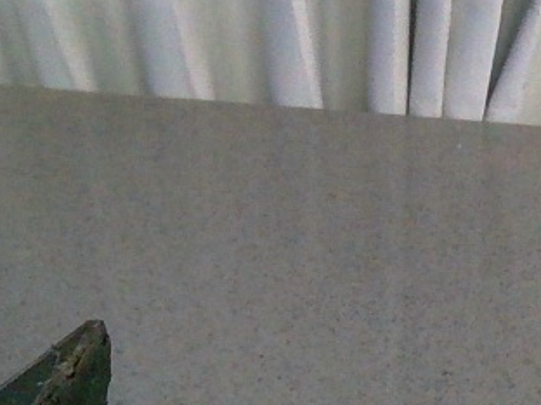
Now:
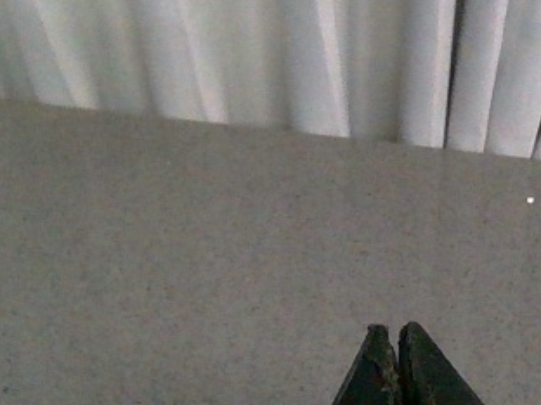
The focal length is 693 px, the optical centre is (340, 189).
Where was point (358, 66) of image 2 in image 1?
[328, 43]
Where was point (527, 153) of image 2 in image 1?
[479, 116]
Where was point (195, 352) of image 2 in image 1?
[184, 274]
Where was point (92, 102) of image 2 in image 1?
[92, 85]
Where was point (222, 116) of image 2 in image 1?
[209, 94]
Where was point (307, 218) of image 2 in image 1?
[284, 173]
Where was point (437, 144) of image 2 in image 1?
[400, 111]
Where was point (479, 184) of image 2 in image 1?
[436, 143]
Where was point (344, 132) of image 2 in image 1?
[317, 104]
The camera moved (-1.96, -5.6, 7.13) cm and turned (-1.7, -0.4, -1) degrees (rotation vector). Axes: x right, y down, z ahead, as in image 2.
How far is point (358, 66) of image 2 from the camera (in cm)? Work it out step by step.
Same point in image 1: (328, 43)
Lens distortion: small
Corrected for the turn = (328, 43) rotated by (1.7, 0.4, 1) degrees = (336, 21)
Parallax in y = 21 - 66 = -45 px
Pixels from centre = 21 - 189 = -168 px
Depth = (focal length × move down - pixels from centre × move ahead) / parallax = (693 × (-5.6) - (-168) × 7.13) / (-45) = (-3880.8 - (-1197.84)) / (-45) = -2682.96 / (-45) = 59.6 cm
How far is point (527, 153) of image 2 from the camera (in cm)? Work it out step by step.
Same point in image 1: (479, 116)
Lens distortion: small
Corrected for the turn = (479, 116) rotated by (1.7, 0.4, 1) degrees = (486, 98)
Parallax in y = 98 - 153 = -55 px
Pixels from centre = 98 - 189 = -91 px
Depth = (focal length × move down - pixels from centre × move ahead) / parallax = (693 × (-5.6) - (-91) × 7.13) / (-55) = (-3880.8 - (-648.83)) / (-55) = -3231.97 / (-55) = 58.8 cm
